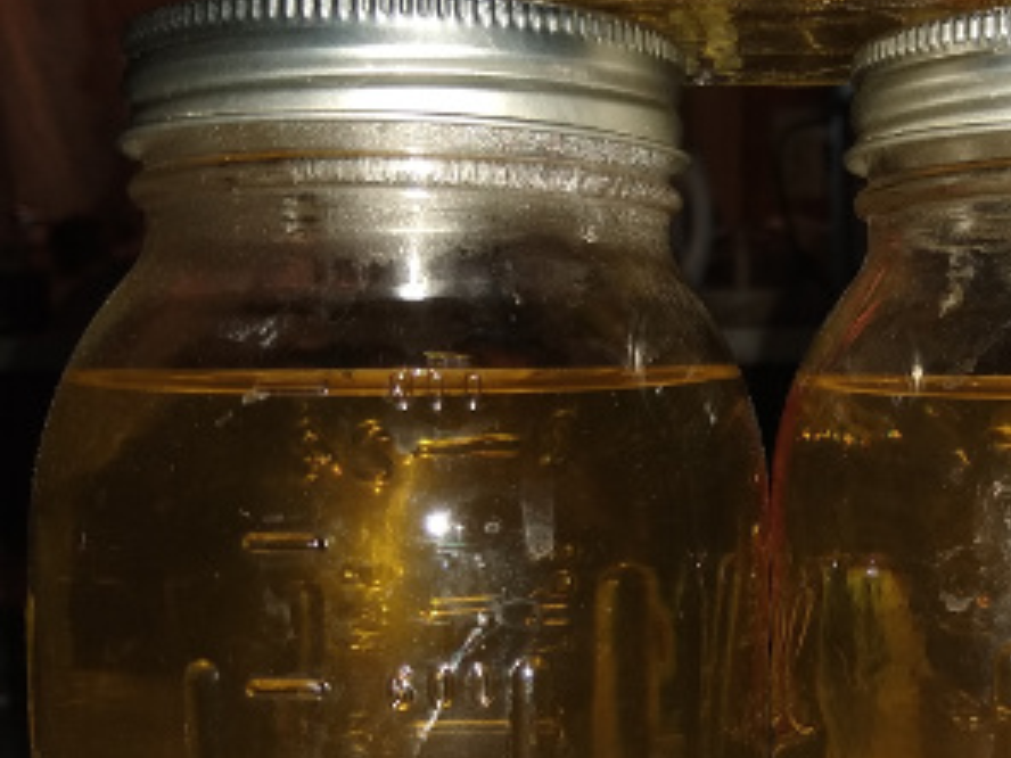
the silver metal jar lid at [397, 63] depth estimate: 32.4 cm
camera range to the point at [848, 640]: 36.5 cm
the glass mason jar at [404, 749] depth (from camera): 33.5 cm
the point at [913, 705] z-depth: 35.9 cm
